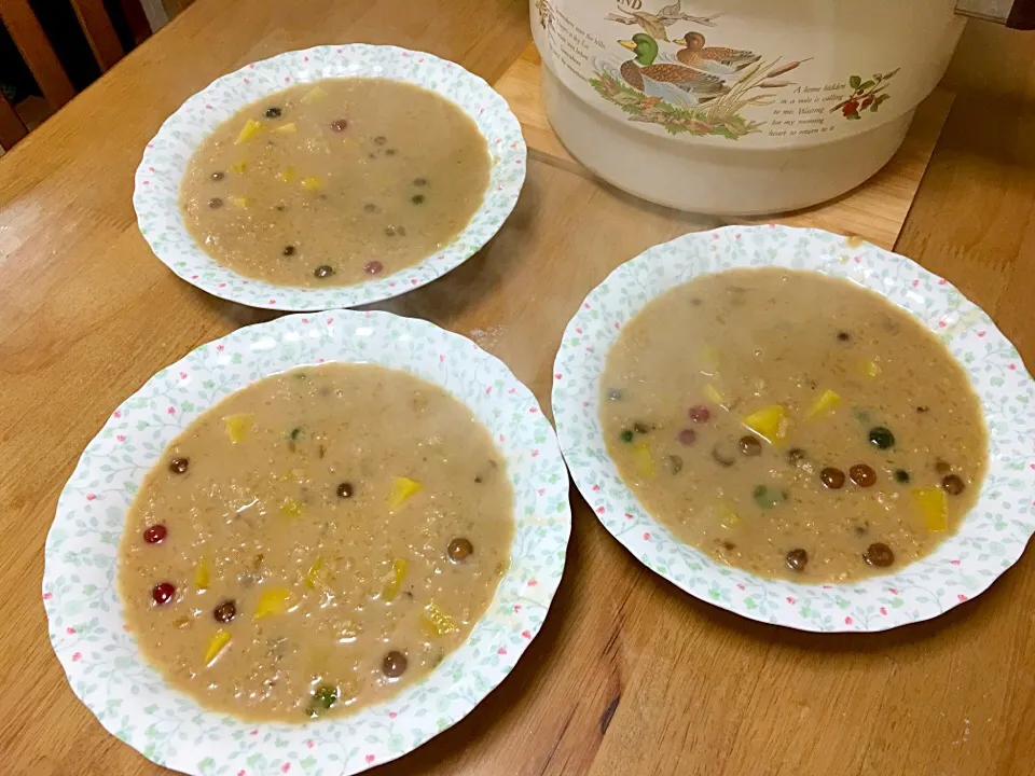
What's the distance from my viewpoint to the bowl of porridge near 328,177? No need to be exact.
Roughly 71 centimetres from the viewpoint.

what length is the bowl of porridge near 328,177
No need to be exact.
23 centimetres end to end.

